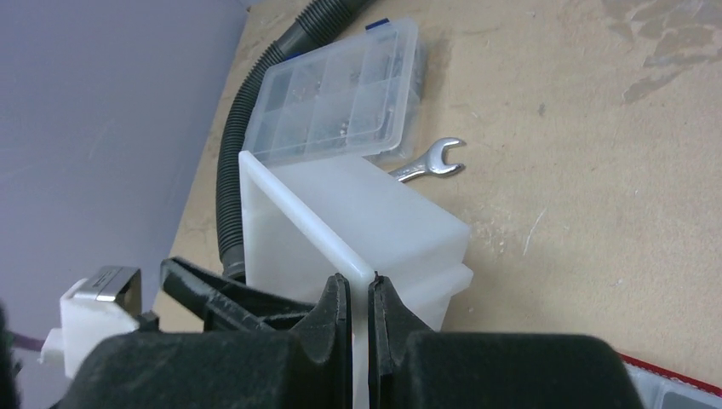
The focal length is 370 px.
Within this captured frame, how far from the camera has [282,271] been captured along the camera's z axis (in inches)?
9.64

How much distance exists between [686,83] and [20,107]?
2.044 feet

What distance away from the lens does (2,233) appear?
1.295 ft

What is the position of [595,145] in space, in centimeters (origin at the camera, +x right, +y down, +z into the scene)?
(15.8, -4.4, 25.4)

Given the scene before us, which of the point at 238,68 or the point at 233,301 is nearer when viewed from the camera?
the point at 233,301

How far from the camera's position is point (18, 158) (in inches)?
16.03

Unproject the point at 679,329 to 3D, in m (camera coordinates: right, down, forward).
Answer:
(0.168, 0.065, 0.196)

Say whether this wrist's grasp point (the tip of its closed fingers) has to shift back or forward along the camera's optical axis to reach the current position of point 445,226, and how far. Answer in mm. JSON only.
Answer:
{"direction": "forward", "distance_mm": 50}

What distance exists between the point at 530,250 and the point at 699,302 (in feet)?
0.295

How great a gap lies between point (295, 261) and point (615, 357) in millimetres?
223

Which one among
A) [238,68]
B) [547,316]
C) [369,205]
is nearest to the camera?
[369,205]

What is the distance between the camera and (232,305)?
190 mm

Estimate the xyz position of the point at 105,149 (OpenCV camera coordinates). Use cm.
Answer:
(-34.0, -7.6, 47.4)

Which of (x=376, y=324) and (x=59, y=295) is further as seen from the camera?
(x=59, y=295)

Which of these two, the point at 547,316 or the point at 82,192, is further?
the point at 82,192

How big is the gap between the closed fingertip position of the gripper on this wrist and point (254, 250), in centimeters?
10.6

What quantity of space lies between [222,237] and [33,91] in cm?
29.2

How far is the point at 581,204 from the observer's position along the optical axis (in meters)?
0.246

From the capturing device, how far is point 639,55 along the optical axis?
259 millimetres

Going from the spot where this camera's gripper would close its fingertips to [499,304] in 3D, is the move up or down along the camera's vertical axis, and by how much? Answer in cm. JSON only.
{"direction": "down", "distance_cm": 3.0}

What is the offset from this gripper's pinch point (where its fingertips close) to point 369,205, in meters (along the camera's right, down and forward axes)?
(0.003, -0.037, 0.055)

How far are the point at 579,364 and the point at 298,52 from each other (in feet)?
1.524

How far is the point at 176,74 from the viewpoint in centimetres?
55.5

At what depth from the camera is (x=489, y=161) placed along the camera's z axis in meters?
0.294

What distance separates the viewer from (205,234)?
0.481m

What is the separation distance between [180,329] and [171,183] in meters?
0.216

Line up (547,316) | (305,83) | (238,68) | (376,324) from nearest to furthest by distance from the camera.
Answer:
(376,324)
(547,316)
(305,83)
(238,68)
